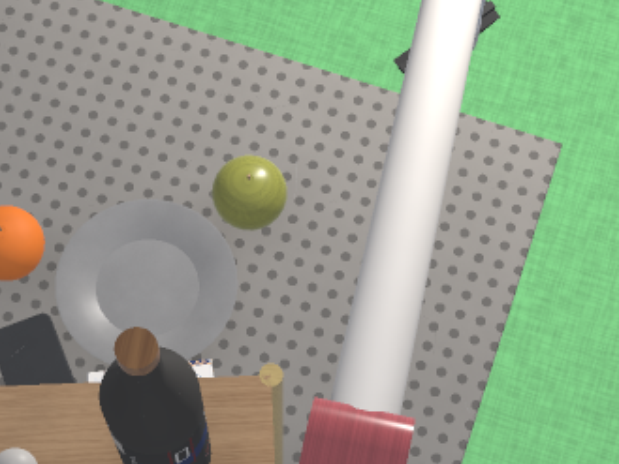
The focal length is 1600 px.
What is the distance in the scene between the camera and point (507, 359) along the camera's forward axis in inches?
101.67

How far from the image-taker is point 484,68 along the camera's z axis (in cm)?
277.6

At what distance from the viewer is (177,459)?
1.247m

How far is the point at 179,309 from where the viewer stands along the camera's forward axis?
1750mm

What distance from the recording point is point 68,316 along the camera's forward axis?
1.733m

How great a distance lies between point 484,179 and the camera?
1817 millimetres
